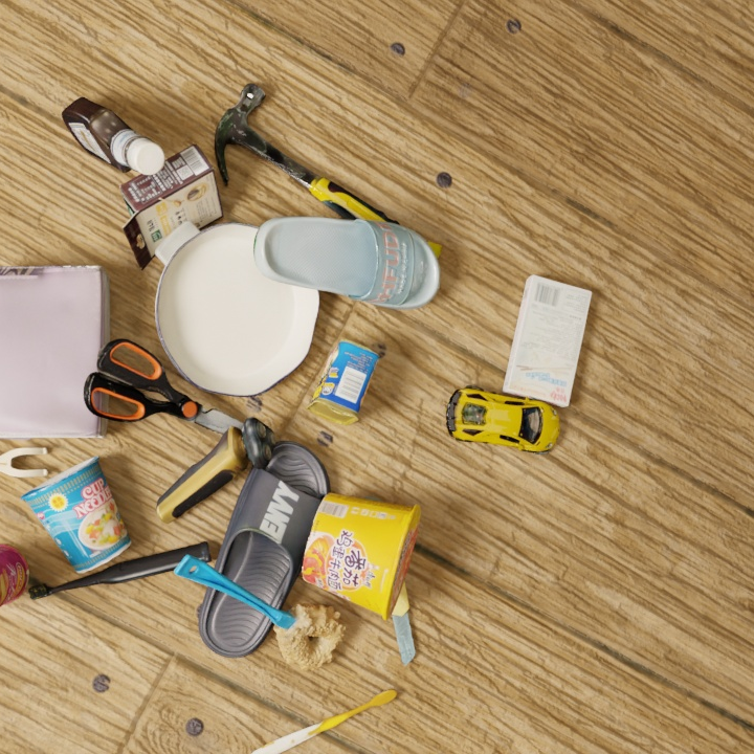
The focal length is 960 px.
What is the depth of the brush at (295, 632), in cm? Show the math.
Edge pixels: (174, 573), (343, 636)
Actual size across the view: about 20.5 cm
Apparent size = sqrt((343 - 174)^2 + (636 - 573)^2) = 180 px
Depth = focal length * actual size / apparent size = 960 * 20.5 / 180 = 109.3 cm
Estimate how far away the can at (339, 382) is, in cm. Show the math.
Edge pixels: (357, 344), (329, 421)
Actual size across the view: about 9.9 cm
Apparent size = sqrt((357 - 329)^2 + (421 - 344)^2) = 82 px
Depth = focal length * actual size / apparent size = 960 * 9.9 / 82 = 115.9 cm
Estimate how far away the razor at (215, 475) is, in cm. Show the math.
Edge pixels: (157, 500), (273, 432)
Actual size across the view: about 15.9 cm
Apparent size = sqrt((273 - 157)^2 + (500 - 432)^2) = 134 px
Depth = focal length * actual size / apparent size = 960 * 15.9 / 134 = 113.9 cm
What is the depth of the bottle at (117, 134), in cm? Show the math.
Edge pixels: (66, 107), (157, 173)
Actual size across the view: about 12.8 cm
Apparent size = sqrt((157 - 66)^2 + (173 - 107)^2) = 112 px
Depth = focal length * actual size / apparent size = 960 * 12.8 / 112 = 109.7 cm
